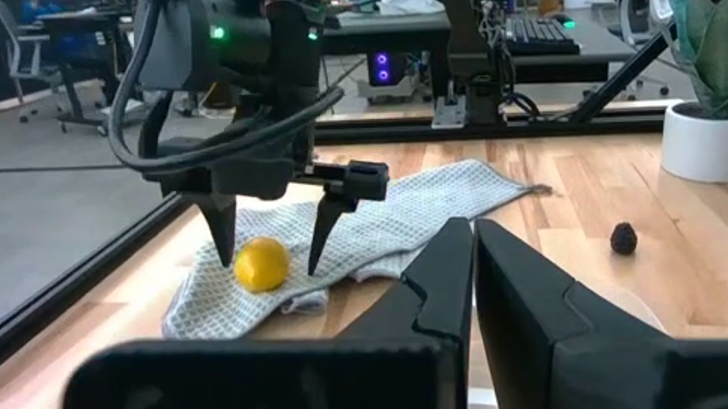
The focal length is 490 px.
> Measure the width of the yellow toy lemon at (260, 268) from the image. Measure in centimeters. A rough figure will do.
My estimate is 4 cm.
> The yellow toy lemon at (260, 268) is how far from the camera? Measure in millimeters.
The depth is 395 mm.
